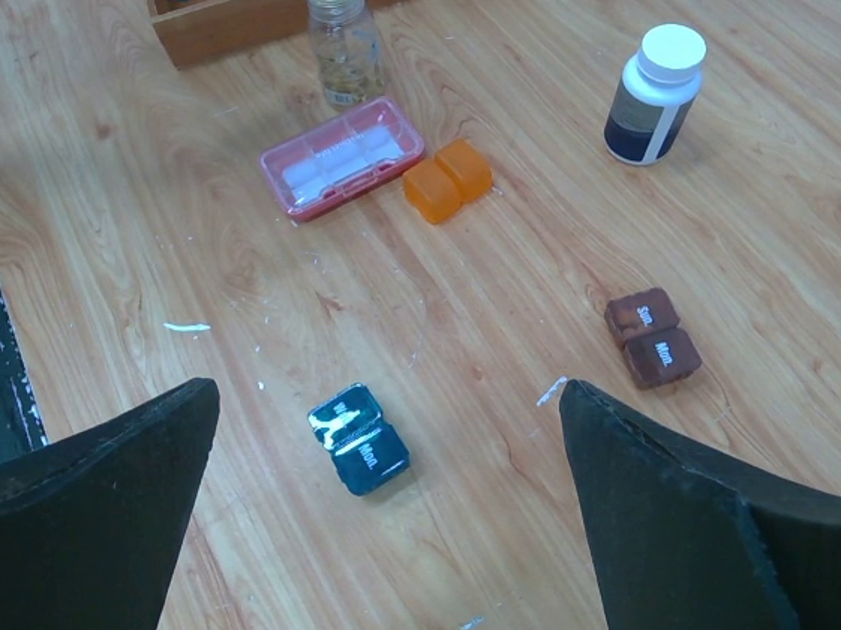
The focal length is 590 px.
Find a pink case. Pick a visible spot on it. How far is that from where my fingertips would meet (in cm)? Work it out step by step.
Where the fingertips would meet: pixel (387, 395), depth ~ 14.9 cm
Pink case: pixel (362, 149), depth ~ 44.5 cm
Ahead = object depth - fingertip depth = 44.5 - 14.9 = 29.6 cm
Right of the fingertips ~ -3.2 cm
Down from the fingertips ~ -14.9 cm
Straight-line distance = sqrt(ahead**2 + right**2 + down**2) = sqrt(29.6**2 + (-3.2)**2 + (-14.9)**2) = 33.3 cm
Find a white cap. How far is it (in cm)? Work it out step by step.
Location: (672, 53)
Opposite edges: (642, 44), (701, 63)
Size in pixels = sqrt((701 - 642)**2 + (63 - 44)**2) = 62 px
True size ~ 3.7 cm
Distance from the camera = focal length * true size / size in pixels = 590 * 3.7 / 62 = 35.2 cm
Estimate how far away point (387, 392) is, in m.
0.374
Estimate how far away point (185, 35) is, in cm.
48.4
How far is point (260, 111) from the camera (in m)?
0.480
